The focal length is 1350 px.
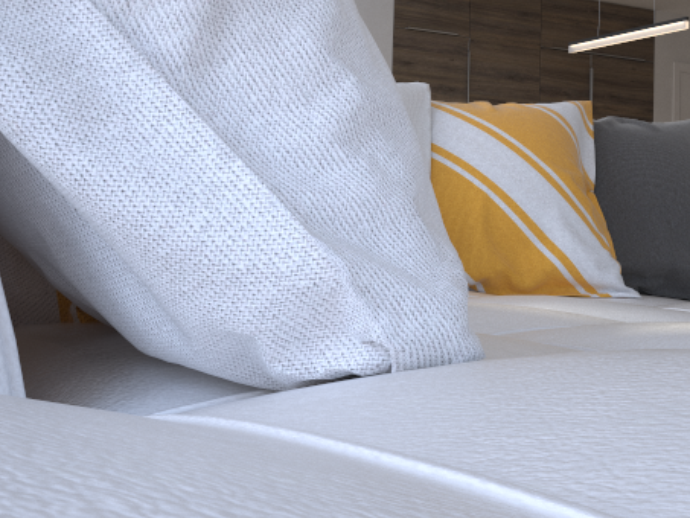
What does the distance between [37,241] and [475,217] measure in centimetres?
178

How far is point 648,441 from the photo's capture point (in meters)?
0.33

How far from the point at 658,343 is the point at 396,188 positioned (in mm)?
381

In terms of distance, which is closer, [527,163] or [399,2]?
[527,163]

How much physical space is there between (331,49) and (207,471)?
39cm

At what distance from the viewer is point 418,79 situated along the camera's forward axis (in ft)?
29.5

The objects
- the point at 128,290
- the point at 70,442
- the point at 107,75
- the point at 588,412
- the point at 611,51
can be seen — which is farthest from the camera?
the point at 611,51

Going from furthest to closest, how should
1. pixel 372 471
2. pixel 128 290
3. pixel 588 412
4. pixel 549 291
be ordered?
pixel 549 291 > pixel 128 290 > pixel 588 412 > pixel 372 471

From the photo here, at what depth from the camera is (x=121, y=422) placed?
323 mm

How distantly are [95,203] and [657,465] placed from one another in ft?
1.00

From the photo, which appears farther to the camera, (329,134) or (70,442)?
(329,134)

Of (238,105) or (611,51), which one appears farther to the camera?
(611,51)

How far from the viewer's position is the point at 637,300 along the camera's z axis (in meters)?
2.41

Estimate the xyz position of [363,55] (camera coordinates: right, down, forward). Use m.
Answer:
(0.01, -0.10, 0.64)

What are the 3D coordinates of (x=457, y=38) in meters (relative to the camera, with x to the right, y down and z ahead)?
(0.77, -1.50, 9.13)

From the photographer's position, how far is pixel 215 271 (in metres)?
0.55

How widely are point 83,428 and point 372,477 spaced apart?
6cm

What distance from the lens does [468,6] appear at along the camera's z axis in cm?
918

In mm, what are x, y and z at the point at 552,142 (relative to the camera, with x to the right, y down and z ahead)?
(394, -222, 2542)

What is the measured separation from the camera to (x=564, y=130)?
2.60 meters

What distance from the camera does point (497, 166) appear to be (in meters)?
2.47

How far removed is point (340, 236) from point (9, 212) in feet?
0.64

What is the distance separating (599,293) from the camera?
245 cm
